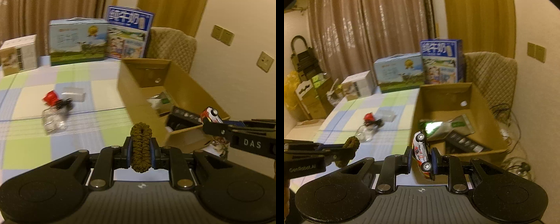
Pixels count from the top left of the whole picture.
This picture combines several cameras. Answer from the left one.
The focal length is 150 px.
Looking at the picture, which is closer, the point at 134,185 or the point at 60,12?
the point at 134,185

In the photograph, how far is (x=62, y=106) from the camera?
1.300 ft

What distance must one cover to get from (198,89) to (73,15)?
4.614 ft

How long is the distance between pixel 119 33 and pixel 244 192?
2.495 feet

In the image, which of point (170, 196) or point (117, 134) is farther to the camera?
point (117, 134)

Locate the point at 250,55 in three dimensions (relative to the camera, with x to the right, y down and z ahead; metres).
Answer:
(0.627, -0.313, 0.616)

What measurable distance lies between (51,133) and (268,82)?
3.183 ft

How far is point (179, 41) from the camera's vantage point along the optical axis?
0.873m

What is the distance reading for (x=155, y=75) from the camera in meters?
0.585

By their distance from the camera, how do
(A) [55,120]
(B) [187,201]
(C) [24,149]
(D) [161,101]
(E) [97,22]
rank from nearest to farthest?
1. (B) [187,201]
2. (C) [24,149]
3. (A) [55,120]
4. (D) [161,101]
5. (E) [97,22]

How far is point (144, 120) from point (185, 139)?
10.6cm

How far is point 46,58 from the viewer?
63.6cm

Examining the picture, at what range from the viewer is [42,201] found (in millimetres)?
43

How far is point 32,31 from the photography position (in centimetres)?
104.5

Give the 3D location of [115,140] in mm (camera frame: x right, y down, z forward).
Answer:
(-61, 77, 396)

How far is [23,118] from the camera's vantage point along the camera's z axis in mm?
362

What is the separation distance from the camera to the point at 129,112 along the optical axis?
45.9cm
